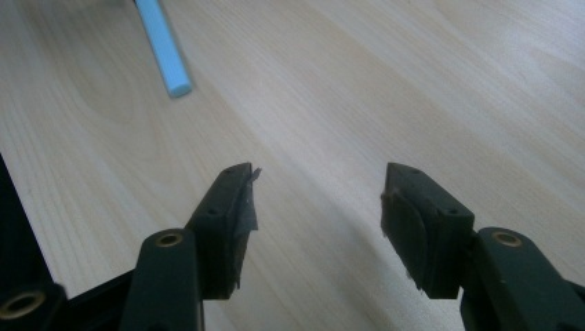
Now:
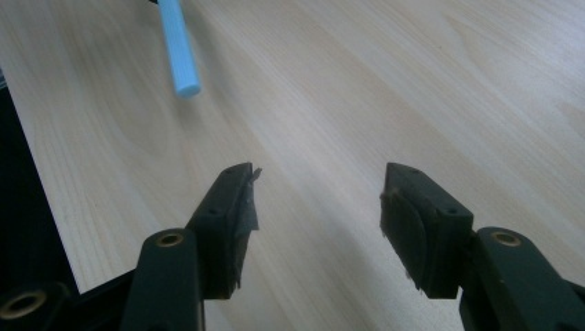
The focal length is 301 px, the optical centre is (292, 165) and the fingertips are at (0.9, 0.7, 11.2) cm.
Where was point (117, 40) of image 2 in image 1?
[80, 15]
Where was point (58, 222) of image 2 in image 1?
[23, 200]
